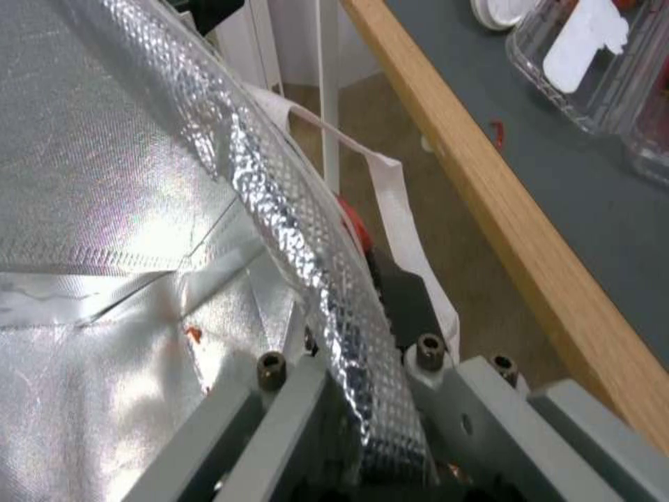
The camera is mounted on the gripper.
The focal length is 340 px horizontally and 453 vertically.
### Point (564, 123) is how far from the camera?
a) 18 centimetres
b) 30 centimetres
b)

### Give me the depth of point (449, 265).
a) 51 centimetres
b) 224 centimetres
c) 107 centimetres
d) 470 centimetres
c)

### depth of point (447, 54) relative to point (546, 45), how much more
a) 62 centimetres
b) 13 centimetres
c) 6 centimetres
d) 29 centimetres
c)

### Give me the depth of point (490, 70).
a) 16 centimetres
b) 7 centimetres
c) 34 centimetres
c)

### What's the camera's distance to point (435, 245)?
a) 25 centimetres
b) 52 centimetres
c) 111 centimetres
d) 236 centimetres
c)

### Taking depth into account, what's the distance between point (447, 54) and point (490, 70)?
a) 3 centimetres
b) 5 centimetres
b)

